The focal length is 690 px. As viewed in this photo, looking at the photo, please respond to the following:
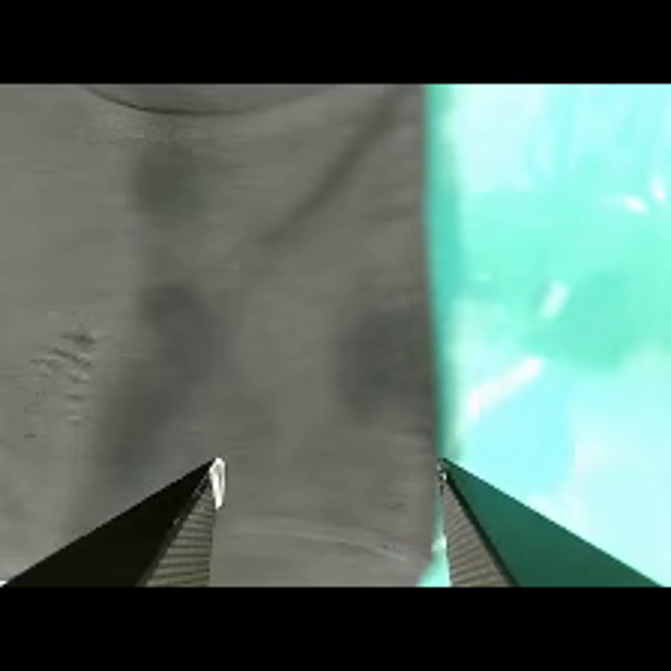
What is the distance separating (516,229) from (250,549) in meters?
0.136

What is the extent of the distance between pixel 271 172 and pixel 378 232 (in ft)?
0.103

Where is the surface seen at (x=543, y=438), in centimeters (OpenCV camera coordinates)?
(6.8, 1.8, 18.6)

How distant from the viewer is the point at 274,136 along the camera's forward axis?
170 millimetres

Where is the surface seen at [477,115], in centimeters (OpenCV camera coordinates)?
(4.2, -5.8, 15.4)

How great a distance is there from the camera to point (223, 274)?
19.1cm

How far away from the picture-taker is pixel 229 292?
0.193m

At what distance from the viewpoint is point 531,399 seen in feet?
0.598

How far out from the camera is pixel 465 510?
0.460 feet

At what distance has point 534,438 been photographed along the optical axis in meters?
0.187

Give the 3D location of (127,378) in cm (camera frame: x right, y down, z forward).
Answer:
(-5.2, 0.2, 21.8)

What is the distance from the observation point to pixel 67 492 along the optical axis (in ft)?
0.757

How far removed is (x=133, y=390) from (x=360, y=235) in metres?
0.091

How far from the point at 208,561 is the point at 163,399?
0.073 metres

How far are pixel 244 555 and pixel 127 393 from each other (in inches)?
2.70

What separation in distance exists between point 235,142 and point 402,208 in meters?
0.045

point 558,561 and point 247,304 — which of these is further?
point 247,304

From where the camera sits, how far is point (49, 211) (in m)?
0.197

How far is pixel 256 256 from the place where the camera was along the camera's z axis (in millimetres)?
186

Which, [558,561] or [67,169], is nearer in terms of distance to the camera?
[558,561]
